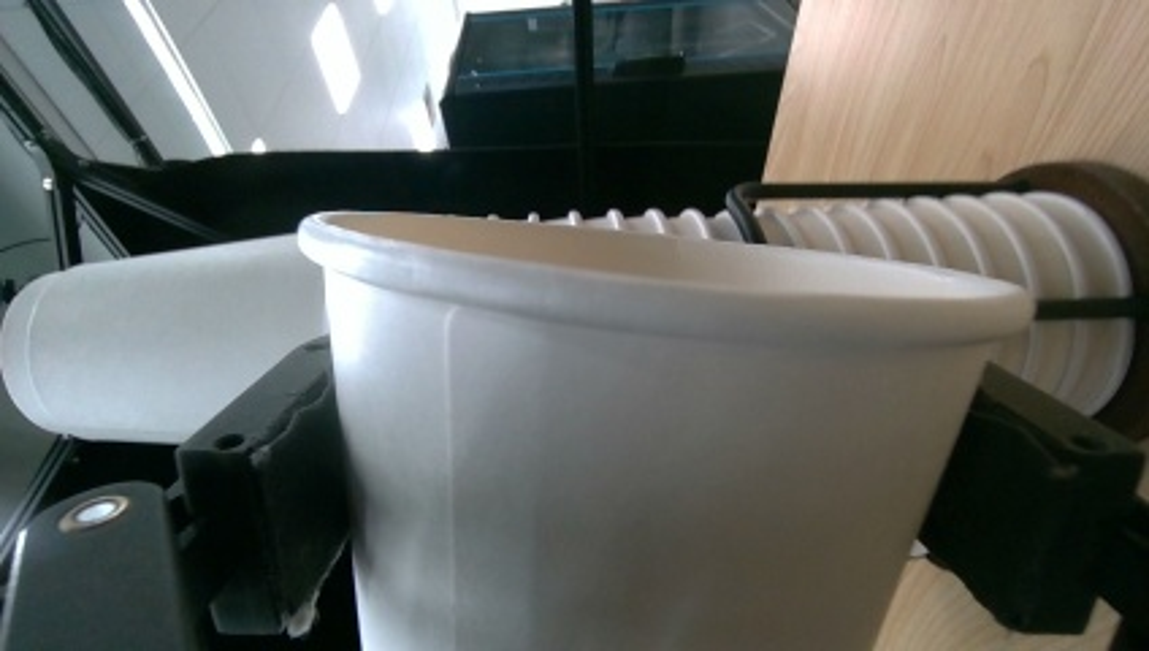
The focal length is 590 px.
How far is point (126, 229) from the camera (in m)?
1.350
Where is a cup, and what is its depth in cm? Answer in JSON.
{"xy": [651, 448], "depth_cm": 5.0}
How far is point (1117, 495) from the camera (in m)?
0.061
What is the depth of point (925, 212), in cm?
19.6
